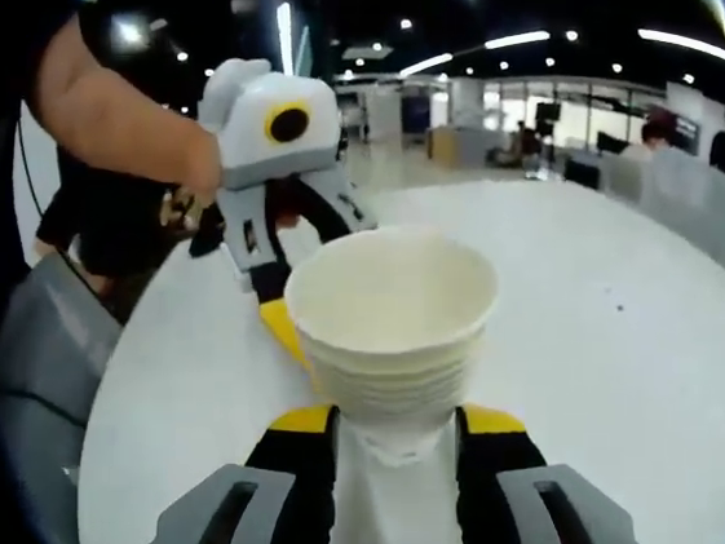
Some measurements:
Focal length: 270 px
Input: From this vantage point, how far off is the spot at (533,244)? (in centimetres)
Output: Depth: 34.2 cm.
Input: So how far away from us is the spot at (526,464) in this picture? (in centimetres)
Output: Depth: 5.4 cm.
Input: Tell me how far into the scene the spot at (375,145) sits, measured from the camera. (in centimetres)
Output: Somewhere near 573.4 cm.
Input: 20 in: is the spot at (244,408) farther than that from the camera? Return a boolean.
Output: false
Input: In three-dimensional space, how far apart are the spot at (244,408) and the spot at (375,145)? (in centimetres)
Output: Around 631.3 cm, point to point.
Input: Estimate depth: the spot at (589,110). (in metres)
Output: That's 3.166 m.
